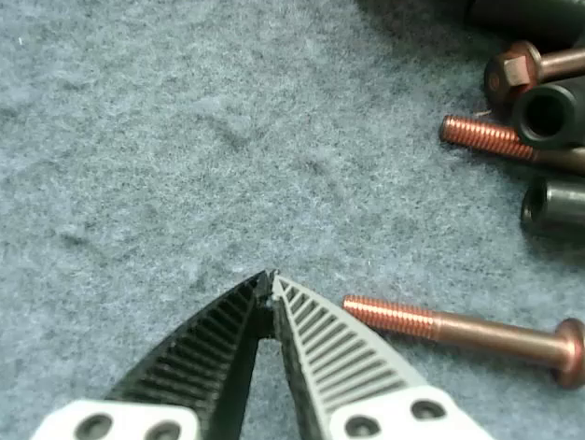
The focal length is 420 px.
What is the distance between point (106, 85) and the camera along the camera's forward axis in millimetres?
152

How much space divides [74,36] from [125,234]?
7.7 centimetres

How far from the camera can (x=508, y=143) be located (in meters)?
0.128

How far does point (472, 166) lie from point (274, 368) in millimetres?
91

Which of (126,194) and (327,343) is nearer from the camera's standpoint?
(327,343)

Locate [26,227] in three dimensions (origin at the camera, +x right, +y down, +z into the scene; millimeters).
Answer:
(-93, 3, 149)

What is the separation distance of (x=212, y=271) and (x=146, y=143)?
5.1cm

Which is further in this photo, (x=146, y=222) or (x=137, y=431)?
(x=146, y=222)

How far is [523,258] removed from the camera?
0.132 meters

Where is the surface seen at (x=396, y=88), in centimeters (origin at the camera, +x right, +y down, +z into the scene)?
(3.5, -4.4, 14.2)

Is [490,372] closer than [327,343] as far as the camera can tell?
No

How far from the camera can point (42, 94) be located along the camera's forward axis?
0.507 ft

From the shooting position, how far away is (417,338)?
132 mm

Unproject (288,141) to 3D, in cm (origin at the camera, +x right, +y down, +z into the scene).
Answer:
(-0.1, -2.7, 14.3)

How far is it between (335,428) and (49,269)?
0.120 metres

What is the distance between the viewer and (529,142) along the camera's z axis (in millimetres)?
121

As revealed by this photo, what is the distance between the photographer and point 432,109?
0.140 metres

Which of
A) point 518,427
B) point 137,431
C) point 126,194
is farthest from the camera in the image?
point 126,194

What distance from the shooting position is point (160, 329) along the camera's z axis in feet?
0.460

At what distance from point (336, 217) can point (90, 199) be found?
0.085 metres

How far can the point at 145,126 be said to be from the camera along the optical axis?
0.149 meters

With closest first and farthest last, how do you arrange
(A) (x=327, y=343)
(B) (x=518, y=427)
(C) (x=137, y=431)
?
(C) (x=137, y=431) → (A) (x=327, y=343) → (B) (x=518, y=427)

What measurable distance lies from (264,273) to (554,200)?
0.087 m
